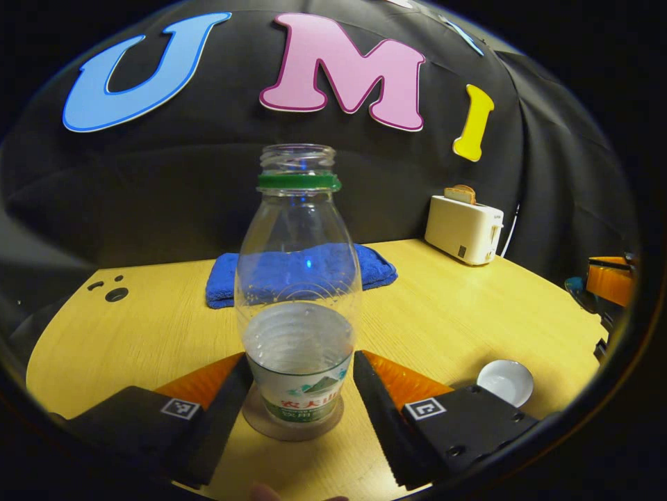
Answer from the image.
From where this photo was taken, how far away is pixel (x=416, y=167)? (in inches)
18.6in.
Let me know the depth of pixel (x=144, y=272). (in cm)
33.3cm.
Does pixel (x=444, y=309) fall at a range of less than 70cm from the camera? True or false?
True.
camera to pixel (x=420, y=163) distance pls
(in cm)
47.0cm.
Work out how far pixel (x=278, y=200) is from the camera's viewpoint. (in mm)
80mm.
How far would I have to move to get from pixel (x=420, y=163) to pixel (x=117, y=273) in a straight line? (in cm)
75.2cm.
